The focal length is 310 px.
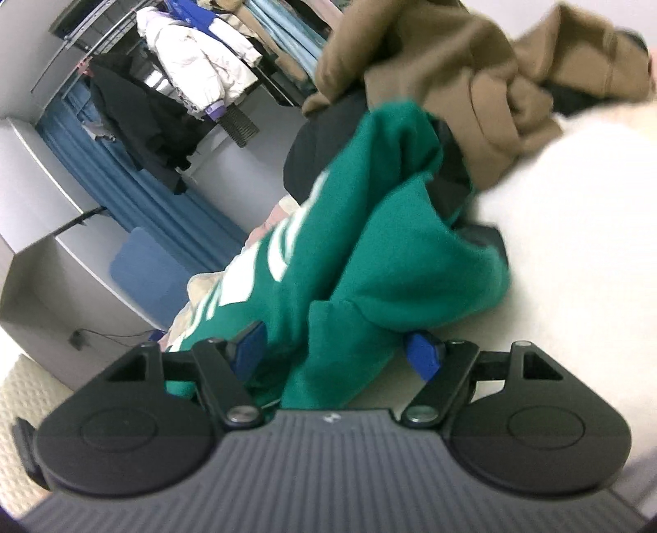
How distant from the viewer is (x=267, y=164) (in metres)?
2.18

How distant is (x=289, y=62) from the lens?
118.4 cm

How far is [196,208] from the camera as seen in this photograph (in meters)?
2.02

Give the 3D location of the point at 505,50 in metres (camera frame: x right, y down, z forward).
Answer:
(0.170, -0.207, 0.217)

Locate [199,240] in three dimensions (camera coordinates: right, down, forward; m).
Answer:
(-0.955, -0.123, 2.008)

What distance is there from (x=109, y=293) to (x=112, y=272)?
11.4 centimetres

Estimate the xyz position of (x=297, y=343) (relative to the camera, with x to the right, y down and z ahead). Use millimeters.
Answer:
(-16, 37, 129)

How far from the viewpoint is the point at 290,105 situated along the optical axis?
1345 mm

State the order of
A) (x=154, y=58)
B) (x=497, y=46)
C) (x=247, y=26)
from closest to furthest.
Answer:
(x=497, y=46)
(x=247, y=26)
(x=154, y=58)

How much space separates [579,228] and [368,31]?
0.30 m

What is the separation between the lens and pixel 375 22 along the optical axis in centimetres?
26.3

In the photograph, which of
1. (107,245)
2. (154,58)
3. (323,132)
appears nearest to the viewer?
(323,132)

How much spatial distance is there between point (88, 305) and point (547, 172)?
188.3cm

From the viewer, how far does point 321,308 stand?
11.6 cm

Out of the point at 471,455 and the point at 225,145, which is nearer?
the point at 471,455

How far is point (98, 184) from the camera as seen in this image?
5.634 feet

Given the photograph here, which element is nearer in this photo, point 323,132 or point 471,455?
point 471,455

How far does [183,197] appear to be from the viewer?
197.4 centimetres

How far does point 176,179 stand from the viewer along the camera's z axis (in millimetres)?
1223

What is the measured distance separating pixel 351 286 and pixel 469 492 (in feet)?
0.29

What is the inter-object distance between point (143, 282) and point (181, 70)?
3.406 ft

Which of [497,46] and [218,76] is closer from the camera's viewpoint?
[497,46]

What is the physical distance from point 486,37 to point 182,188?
1.38 metres
